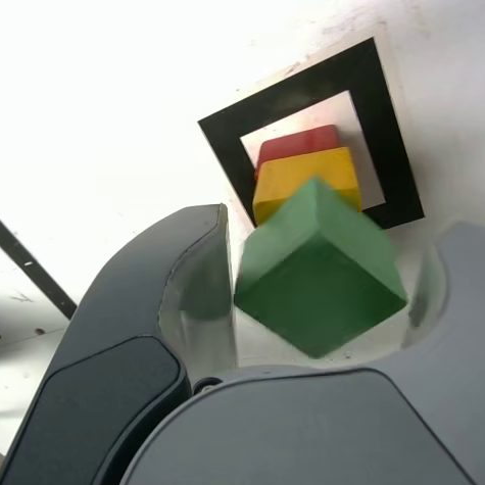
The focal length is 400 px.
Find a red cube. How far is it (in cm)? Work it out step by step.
Location: (298, 144)
Endpoints: (258, 158), (337, 132)
Size in the image = √((337 − 258)² + (158 − 132)²) = 83 px
True size ≈ 4.3 cm
Depth = focal length × true size ÷ size in the image = 400 × 4.3 ÷ 83 = 20.7 cm
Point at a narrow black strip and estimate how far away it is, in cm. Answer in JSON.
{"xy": [2, 239], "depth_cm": 29.9}
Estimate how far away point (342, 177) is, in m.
0.158
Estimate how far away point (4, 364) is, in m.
0.399
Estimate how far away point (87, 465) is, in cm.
5.6
